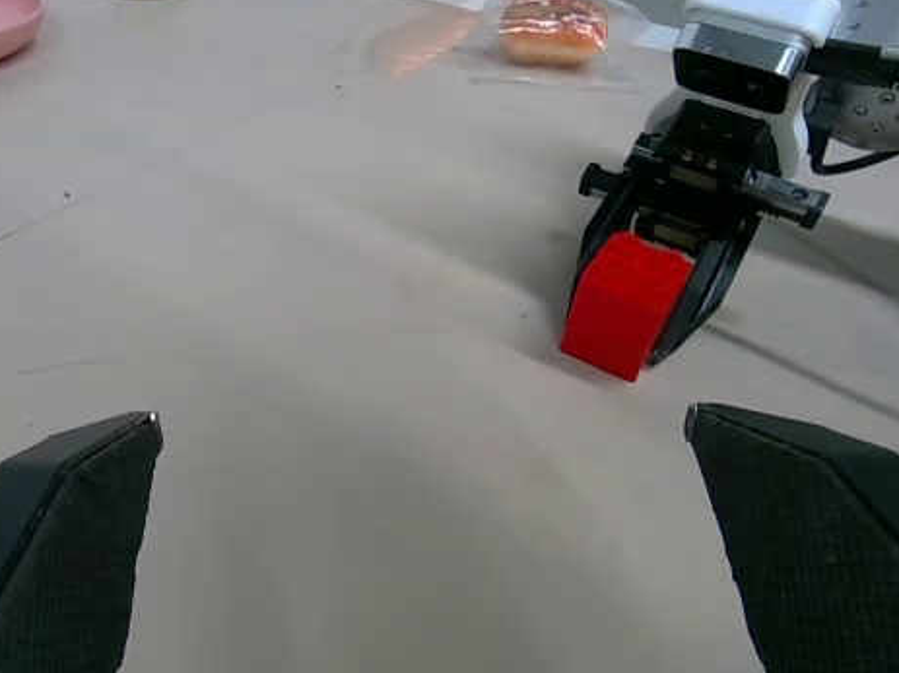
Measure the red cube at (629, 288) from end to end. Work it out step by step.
Physical size ~ 4.7 cm
Endpoints: (594, 365), (650, 243)
Apparent size = sqrt((650 - 594)**2 + (365 - 243)**2) = 134 px
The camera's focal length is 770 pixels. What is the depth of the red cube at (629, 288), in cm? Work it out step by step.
Depth = focal length * physical size / apparent size = 770 * 4.7 / 134 = 27.0 cm
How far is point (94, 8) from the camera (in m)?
0.606
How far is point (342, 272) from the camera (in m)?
0.319
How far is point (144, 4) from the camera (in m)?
0.632
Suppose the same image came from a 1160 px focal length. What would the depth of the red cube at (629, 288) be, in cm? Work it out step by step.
Depth = focal length * physical size / apparent size = 1160 * 4.7 / 134 = 40.7 cm
